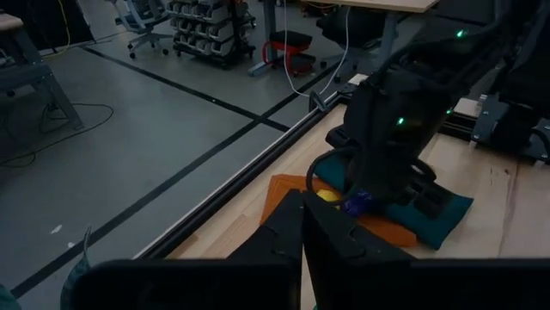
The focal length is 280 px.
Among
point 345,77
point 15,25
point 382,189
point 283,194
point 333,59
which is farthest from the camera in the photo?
point 333,59

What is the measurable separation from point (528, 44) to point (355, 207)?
374 millimetres

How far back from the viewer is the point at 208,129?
2.226m

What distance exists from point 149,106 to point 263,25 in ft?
7.069

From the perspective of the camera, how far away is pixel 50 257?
1414 millimetres

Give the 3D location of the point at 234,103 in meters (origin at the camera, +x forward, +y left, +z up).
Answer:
(2.522, 0.385, 0.485)

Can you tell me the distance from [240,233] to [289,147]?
0.764 ft

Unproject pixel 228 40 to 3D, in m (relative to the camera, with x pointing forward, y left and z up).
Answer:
(3.090, 0.541, 1.297)

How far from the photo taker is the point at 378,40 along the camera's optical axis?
98.13 inches

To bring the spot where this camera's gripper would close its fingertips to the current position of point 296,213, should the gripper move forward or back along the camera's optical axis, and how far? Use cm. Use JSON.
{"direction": "back", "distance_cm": 2.7}

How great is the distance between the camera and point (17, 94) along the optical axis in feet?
9.535

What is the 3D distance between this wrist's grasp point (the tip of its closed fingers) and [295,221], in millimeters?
33

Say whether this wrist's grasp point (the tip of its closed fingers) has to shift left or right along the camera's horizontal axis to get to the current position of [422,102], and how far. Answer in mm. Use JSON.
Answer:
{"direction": "right", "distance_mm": 134}

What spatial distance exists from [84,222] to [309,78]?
7.317 feet

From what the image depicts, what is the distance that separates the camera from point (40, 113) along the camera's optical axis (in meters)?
2.575

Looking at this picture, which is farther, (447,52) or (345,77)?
(345,77)

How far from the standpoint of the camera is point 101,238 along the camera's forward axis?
58.63 inches

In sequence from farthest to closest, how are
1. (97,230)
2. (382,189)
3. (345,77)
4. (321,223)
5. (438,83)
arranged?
(345,77)
(97,230)
(382,189)
(438,83)
(321,223)

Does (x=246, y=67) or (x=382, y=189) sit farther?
(x=246, y=67)

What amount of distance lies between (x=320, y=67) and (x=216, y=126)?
55.69 inches

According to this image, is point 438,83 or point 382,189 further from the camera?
point 382,189

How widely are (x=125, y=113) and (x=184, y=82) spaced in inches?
27.73

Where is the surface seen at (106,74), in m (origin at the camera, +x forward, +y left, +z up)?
(3.209, 1.985, 0.964)

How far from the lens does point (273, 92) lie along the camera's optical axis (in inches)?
104.02

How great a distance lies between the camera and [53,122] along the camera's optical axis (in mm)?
2442

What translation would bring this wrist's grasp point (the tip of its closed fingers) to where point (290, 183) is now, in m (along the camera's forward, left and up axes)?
(0.394, -0.014, -0.028)

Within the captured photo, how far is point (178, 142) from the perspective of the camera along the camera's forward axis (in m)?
2.116
